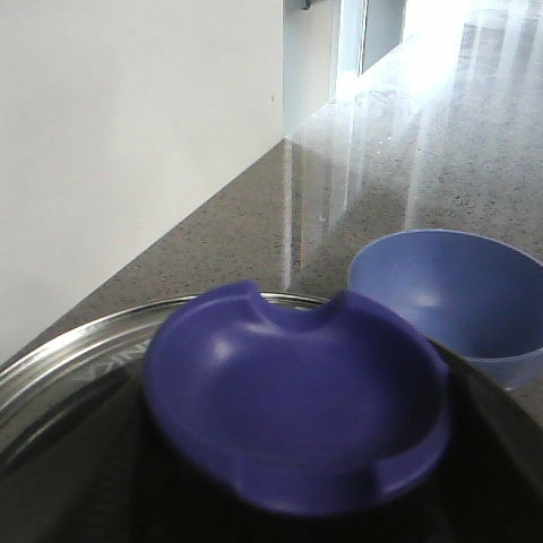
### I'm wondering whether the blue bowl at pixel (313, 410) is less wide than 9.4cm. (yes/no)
yes

